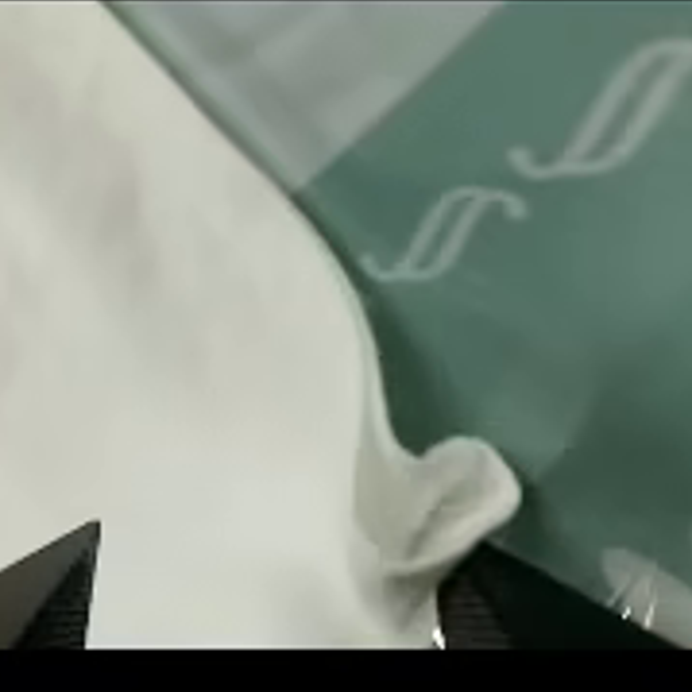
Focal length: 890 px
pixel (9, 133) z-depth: 20.3 centimeters
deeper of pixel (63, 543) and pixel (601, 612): pixel (63, 543)
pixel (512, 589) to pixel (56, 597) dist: 8.2 centimeters
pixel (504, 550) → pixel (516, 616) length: 2.4 centimeters
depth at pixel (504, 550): 17.7 centimeters
